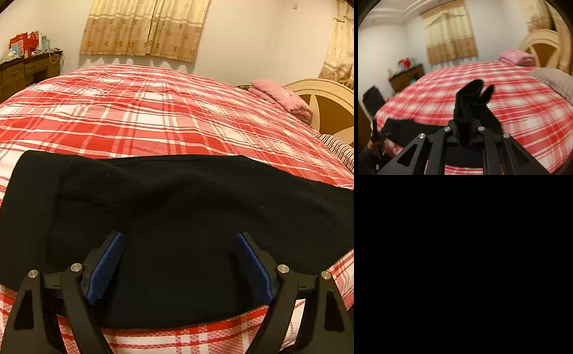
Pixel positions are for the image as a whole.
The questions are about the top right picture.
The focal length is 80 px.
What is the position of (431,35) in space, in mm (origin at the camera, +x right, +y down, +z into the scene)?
(-953, -1741, 1955)

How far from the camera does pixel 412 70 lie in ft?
6.80

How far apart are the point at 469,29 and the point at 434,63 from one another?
149.9cm

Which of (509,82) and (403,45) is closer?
(509,82)

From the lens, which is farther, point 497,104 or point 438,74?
point 438,74

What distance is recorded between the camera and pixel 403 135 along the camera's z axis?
0.932ft

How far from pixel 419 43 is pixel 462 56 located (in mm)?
1615

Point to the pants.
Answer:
[472,101]

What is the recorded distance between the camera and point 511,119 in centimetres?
25.9

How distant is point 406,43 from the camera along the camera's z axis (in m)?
2.18

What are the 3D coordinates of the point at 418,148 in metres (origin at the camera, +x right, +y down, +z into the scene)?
(-0.036, 0.046, 0.047)

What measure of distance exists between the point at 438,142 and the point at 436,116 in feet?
1.19

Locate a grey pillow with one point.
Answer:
(555,80)

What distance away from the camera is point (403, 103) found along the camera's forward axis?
56.2cm

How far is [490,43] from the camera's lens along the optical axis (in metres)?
1.88

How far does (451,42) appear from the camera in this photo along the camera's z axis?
197.5 centimetres

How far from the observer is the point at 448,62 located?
7.832ft

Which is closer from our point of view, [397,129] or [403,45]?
[397,129]

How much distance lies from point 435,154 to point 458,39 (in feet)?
7.95
